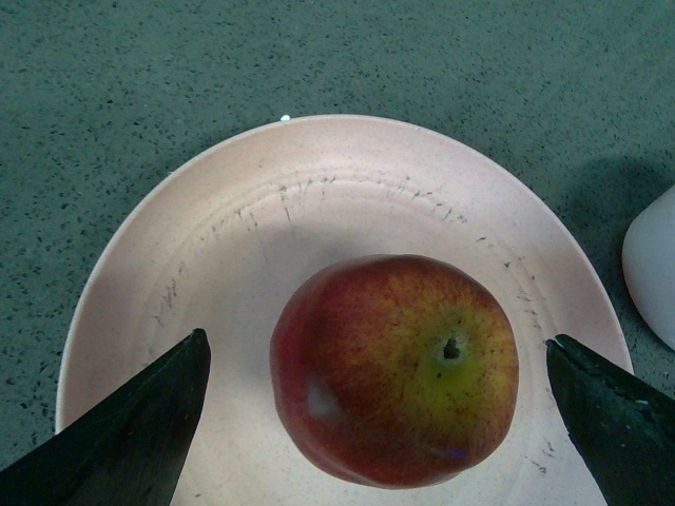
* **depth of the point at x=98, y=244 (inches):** 7
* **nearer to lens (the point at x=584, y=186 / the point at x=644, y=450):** point at x=644, y=450
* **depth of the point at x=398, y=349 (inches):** 4
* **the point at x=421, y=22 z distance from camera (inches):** 11
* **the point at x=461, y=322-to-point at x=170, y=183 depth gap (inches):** 2
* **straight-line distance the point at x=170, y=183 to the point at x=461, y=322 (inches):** 5
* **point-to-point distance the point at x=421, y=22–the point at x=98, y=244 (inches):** 9
